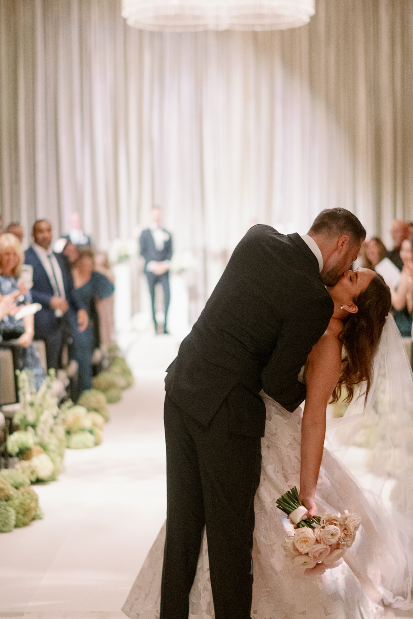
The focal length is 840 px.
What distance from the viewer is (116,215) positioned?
1340 cm

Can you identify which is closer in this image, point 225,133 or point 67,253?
point 67,253

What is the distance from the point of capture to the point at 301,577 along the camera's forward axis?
112 inches

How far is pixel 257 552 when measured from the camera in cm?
288

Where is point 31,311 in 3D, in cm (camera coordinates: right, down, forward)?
(-121, 2, 580)

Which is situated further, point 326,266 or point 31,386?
point 31,386

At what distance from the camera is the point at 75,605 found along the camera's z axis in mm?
3400

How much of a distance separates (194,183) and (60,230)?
224cm

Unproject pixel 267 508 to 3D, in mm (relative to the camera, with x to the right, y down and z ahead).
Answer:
(211, 682, 2858)

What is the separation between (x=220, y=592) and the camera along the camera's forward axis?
2708 mm

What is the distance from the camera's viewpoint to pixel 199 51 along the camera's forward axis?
13.3 m

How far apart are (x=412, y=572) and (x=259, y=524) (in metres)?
0.78

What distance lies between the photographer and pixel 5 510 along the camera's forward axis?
173 inches

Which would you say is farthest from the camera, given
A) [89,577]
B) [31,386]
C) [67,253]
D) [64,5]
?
[64,5]

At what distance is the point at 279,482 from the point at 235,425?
350 millimetres

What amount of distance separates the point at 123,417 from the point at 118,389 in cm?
75

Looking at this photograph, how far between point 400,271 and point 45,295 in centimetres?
341

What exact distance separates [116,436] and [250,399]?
4.14 metres

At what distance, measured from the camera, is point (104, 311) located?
9.62 metres

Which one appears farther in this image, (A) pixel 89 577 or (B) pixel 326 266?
(A) pixel 89 577

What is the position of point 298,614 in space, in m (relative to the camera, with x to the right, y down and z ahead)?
(0.31, 1.04, 2.82)

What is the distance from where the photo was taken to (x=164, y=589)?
2.84m

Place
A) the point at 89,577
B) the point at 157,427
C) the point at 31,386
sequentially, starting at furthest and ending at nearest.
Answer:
the point at 157,427
the point at 31,386
the point at 89,577
